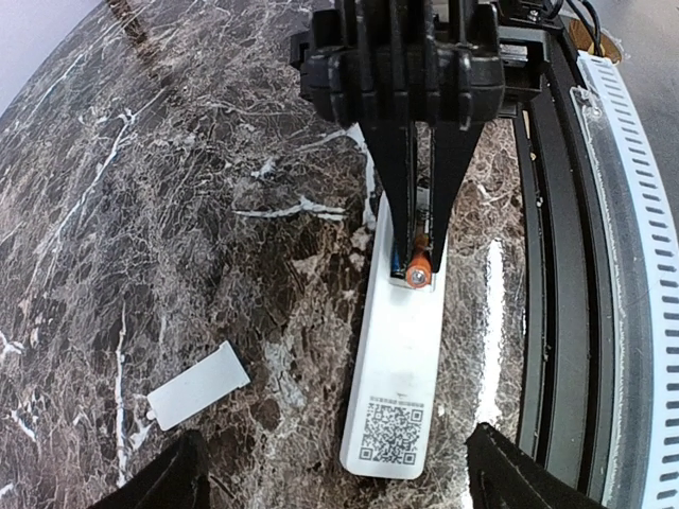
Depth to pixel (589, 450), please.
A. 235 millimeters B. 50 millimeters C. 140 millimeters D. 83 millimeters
C
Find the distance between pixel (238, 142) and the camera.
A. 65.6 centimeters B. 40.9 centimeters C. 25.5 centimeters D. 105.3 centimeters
C
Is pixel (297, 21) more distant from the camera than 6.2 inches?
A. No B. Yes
B
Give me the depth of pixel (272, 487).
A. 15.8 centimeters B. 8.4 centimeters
A
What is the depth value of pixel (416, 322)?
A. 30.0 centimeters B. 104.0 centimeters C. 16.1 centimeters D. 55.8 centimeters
C
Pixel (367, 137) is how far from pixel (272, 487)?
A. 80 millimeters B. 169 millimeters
B
